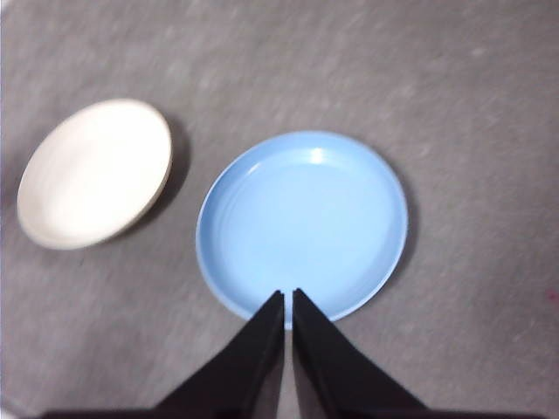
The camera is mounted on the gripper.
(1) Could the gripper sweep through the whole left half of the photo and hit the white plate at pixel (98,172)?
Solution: Yes.
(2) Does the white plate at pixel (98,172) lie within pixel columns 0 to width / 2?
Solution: Yes.
